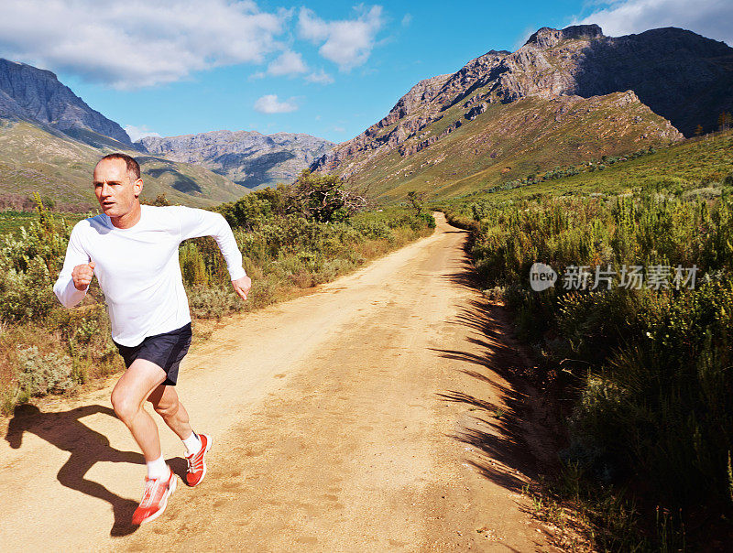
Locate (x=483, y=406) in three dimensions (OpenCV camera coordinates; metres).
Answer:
(1.34, 1.49, 4.34)

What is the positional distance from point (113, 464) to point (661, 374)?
4771 mm

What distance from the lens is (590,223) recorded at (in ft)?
24.6

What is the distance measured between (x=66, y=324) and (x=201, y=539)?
5.20m

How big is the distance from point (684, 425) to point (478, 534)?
1.70m

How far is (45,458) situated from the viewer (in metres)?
3.27

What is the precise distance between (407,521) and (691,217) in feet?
19.2

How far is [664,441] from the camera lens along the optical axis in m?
2.83

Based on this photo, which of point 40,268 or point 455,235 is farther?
point 455,235

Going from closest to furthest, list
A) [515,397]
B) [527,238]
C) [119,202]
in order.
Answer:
[119,202] < [515,397] < [527,238]

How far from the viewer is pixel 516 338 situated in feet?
22.9

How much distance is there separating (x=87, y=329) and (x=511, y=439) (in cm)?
584

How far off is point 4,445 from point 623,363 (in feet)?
19.0

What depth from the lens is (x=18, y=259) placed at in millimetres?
7559

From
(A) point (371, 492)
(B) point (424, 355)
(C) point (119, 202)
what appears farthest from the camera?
(B) point (424, 355)

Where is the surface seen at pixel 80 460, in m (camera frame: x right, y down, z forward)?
(-2.44, 1.57, 3.23)

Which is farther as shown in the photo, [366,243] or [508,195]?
[508,195]

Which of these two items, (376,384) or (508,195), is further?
(508,195)

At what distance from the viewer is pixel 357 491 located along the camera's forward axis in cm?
285

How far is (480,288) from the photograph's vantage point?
11.1 meters

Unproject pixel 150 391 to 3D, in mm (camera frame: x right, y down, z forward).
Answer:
(-1376, 733, 2416)

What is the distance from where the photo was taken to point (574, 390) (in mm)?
4496

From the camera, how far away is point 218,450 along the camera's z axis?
11.1ft
